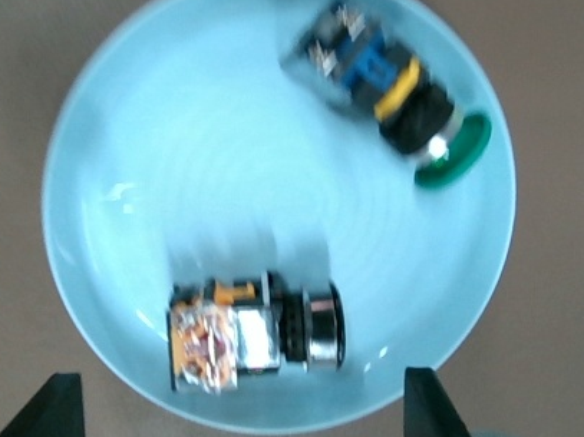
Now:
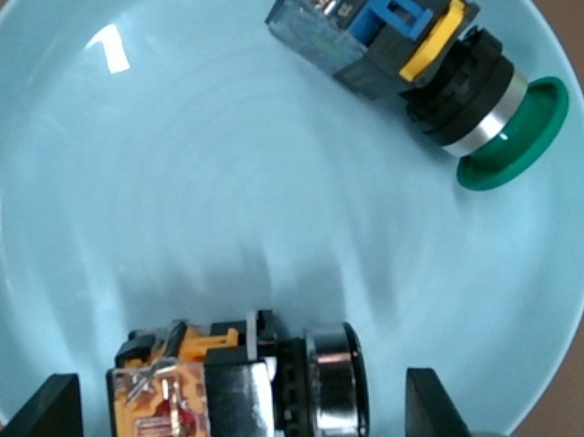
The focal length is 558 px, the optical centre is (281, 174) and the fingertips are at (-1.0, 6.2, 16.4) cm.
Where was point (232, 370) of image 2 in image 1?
[251, 313]
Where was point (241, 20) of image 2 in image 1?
[263, 61]
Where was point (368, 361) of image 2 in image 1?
[345, 309]
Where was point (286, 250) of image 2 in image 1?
[289, 228]
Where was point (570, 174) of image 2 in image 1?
[494, 179]
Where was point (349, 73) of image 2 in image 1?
[339, 105]
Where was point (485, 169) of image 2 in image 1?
[433, 175]
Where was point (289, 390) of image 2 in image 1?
[290, 326]
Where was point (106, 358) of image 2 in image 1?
[159, 303]
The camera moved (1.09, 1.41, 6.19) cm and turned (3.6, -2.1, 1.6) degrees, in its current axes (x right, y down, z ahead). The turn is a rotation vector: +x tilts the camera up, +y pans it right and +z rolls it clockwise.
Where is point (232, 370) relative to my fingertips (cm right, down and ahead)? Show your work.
In image 1: (251, 313)
Lens distortion: small
Without the rotation = (251, 313) rotated by (-3.6, 2.1, -1.6) degrees = (276, 351)
Shift in x = 276 - 232 = 44 px
Pixels from centre = 276 - 281 = -5 px
Depth = (focal length * move right - pixels from centre * move ahead) / shift = (558 * 1.09 - (-5) * 6.19) / 44 = (608.22 - (-30.95)) / 44 = 639.17 / 44 = 14.5 cm
Right of the camera = (x - centre x) * depth / focal length = (232 - 281) * 14.5 / 558 = -1.3 cm
Down from the camera = (y - centre y) * depth / focal length = (370 - 174) * 14.5 / 558 = 5.1 cm
Offset = (right, down, depth) - fingertips = (-1.3, 5.1, 14.5) - (-1.0, 6.2, 16.4) = (-0.3, -1.1, -1.9) cm
Between the fingers? maybe
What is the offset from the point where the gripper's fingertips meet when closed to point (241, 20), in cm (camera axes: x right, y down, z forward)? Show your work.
In image 1: (263, 61)
Lens distortion: small
Without the rotation = (263, 61) rotated by (-3.6, 2.1, -1.6) degrees = (281, 97)
Shift in y = 97 - 20 = 77 px
Pixels from centre = 97 - 174 = -77 px
Depth = (focal length * move down - pixels from centre * move ahead) / shift = (558 * 1.41 - (-77) * 6.19) / 77 = (786.78 - (-476.63)) / 77 = 1263.41 / 77 = 16.4 cm
Right of the camera = (x - centre x) * depth / focal length = (241 - 281) * 16.4 / 558 = -1.2 cm
Down from the camera = (y - centre y) * depth / focal length = (20 - 174) * 16.4 / 558 = -4.5 cm
Offset = (right, down, depth) - fingertips = (-1.2, -4.5, 16.4) - (-1.0, 6.2, 16.4) = (-0.2, -10.7, 0.0) cm
Between the fingers? no
